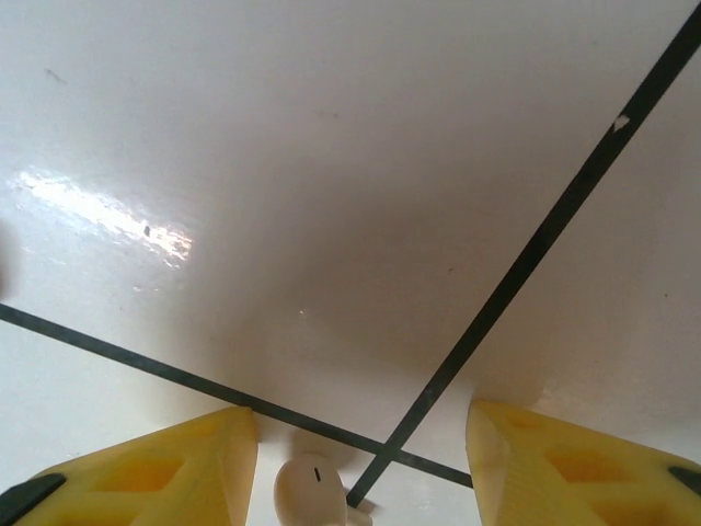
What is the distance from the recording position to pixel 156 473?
0.071 meters

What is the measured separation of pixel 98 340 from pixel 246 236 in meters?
0.039

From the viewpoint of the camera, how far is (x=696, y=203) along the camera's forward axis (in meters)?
0.069

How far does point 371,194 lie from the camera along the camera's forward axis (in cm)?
7.0

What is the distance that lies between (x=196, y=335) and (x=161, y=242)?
0.065ft

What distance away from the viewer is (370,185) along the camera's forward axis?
2.74 inches

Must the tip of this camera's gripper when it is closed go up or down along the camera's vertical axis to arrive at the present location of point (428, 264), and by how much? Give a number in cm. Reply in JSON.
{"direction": "up", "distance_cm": 3.5}

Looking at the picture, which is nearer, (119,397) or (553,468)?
(553,468)

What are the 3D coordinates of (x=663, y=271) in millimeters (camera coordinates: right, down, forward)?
(55, 1, 75)

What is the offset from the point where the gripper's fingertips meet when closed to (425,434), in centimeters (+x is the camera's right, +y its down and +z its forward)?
(1.4, 0.2, 0.1)

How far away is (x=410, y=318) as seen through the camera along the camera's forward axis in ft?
0.265

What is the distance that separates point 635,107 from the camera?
0.063 metres

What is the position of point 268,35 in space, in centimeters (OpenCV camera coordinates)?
(-1.1, -3.3, 6.0)

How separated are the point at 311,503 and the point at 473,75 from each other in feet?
0.276

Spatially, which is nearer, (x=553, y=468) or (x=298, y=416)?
(x=553, y=468)

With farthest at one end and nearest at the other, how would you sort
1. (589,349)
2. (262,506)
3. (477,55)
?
(262,506) → (589,349) → (477,55)

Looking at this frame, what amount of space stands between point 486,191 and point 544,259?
0.017 metres

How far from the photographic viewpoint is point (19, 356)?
88mm

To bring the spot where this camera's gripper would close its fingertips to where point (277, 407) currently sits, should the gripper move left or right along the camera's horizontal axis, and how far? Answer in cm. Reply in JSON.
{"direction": "left", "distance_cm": 1.7}

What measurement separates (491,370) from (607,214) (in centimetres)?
3.6

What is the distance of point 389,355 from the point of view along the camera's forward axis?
8.5 centimetres

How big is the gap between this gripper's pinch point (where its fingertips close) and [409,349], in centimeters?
2.3

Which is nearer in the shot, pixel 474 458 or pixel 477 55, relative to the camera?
pixel 477 55

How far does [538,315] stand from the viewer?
79mm

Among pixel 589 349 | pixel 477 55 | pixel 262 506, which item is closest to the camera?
pixel 477 55

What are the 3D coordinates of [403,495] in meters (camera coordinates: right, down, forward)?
(0.013, 0.055, 0.103)
